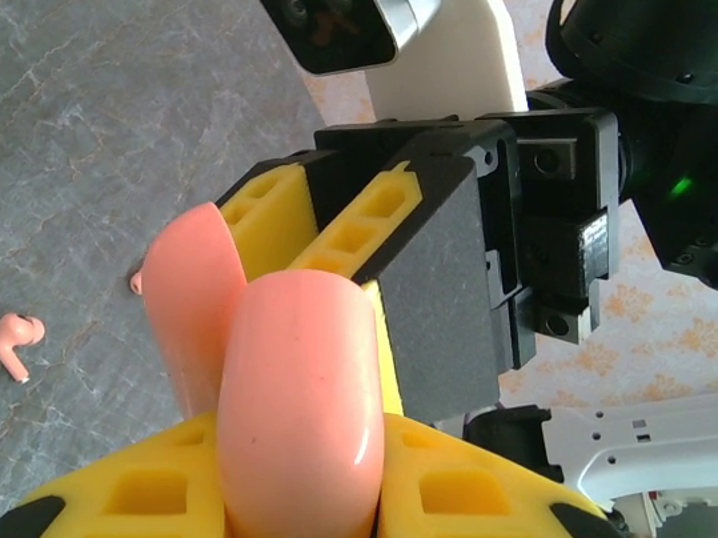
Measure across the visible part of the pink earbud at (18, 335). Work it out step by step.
Actual span: about 2.4 cm
Endpoints: (6, 367), (25, 317)
Span in pixels = sqrt((25 - 6)^2 + (367 - 317)^2) = 53 px
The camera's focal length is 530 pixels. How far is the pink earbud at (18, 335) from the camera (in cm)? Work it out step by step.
Depth = focal length * actual span / span in pixels = 530 * 2.4 / 53 = 24.0 cm
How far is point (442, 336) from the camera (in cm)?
11.1
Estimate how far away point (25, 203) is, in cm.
28.1
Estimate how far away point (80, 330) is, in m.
0.282
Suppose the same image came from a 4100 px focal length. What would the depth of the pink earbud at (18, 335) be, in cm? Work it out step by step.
Depth = focal length * actual span / span in pixels = 4100 * 2.4 / 53 = 185.7 cm
